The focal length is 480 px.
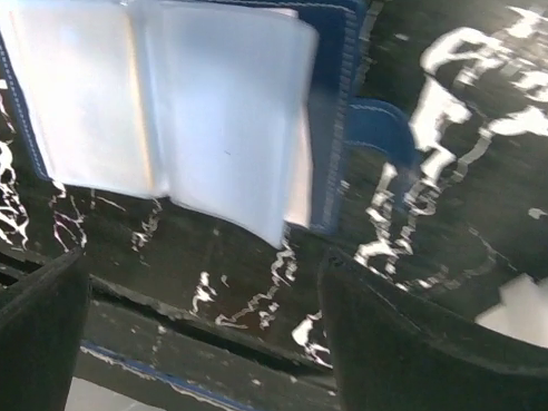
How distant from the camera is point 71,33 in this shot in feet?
0.607

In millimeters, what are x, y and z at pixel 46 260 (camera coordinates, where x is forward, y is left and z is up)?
(308, 153, -37)

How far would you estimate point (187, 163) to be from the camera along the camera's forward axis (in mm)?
212

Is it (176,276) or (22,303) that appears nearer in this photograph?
(22,303)

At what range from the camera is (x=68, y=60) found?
19.3 cm

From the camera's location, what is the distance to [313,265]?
257 mm

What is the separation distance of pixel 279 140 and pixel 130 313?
0.683 feet

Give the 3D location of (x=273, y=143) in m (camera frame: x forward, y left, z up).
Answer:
(0.184, 0.001, 0.024)

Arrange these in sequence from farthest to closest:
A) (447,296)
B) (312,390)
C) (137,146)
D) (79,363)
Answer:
(79,363)
(312,390)
(447,296)
(137,146)

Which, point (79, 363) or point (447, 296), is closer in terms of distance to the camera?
point (447, 296)

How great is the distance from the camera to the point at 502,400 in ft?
0.201

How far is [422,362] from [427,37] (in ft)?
0.414

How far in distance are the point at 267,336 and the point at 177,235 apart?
93 millimetres

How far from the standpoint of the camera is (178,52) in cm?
18.0

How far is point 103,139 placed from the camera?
0.216 m

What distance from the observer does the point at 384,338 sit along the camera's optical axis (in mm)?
99

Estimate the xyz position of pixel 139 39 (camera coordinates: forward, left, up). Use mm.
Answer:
(182, 52, 65)

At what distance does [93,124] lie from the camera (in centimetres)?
21.1

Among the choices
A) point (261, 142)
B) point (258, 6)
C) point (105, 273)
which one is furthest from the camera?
point (105, 273)

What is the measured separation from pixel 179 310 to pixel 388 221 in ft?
0.503

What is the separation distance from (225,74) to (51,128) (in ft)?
0.321

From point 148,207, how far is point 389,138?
0.422 feet

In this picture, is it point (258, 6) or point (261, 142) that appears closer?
point (258, 6)
